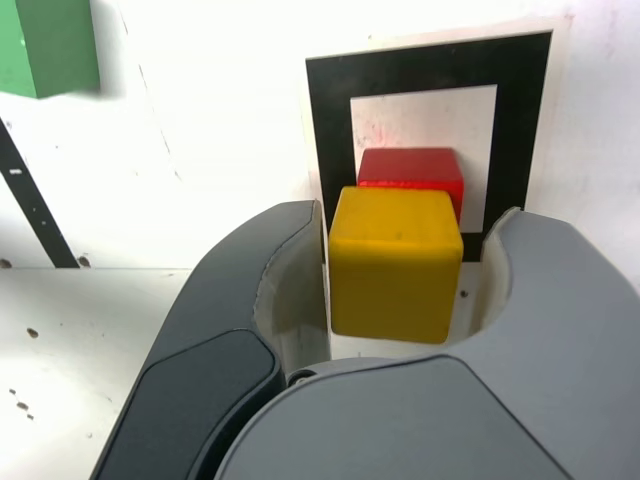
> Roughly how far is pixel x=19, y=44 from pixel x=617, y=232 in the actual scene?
About 0.267 metres
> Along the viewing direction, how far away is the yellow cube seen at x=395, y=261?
About 0.116 metres
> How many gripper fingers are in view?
Two
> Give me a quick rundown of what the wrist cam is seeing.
A grey gripper is over a scuffed white surface with a yellow block between its jaws. A red block is partly hidden behind the yellow one, inside a black square outline. A green block is cut off at the top left corner.
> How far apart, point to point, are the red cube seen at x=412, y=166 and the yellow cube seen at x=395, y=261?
About 0.060 metres
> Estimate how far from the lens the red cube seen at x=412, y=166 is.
About 0.161 metres
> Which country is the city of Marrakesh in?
Marrakesh is in Morocco.
